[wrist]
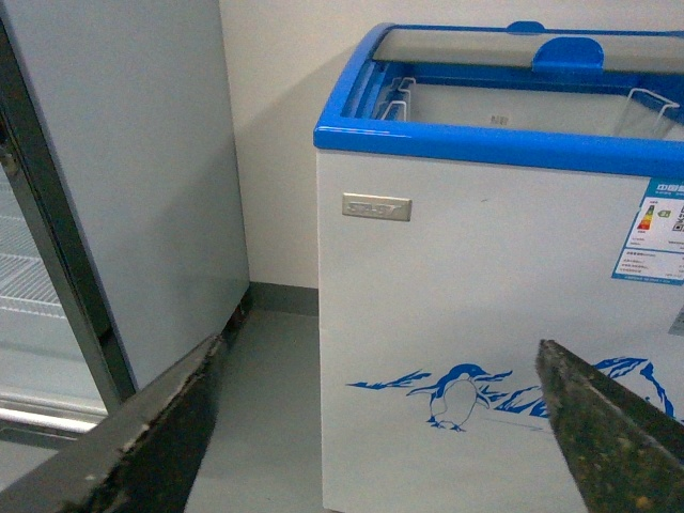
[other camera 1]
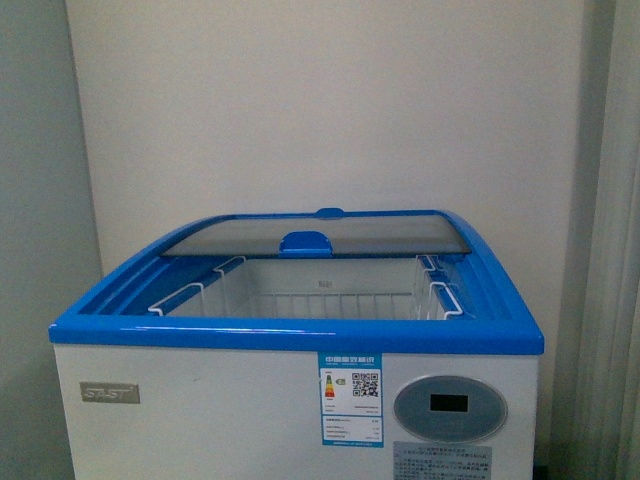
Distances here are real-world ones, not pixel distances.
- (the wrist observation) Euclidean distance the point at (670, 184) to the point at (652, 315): 145mm
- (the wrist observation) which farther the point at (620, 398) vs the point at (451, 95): the point at (451, 95)
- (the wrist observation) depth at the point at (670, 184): 368mm
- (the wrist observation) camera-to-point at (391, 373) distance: 554mm
